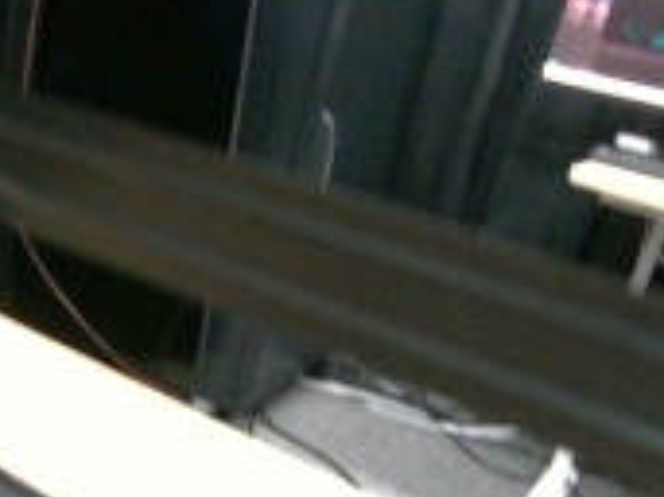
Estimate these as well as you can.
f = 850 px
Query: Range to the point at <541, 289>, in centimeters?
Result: 23.8 centimeters
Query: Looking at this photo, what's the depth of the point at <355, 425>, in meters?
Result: 1.725 meters
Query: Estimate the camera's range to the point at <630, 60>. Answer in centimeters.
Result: 168.2 centimeters
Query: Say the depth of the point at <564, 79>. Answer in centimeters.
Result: 174.9 centimeters
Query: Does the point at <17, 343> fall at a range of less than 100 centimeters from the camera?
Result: Yes
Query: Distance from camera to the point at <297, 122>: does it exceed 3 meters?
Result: No
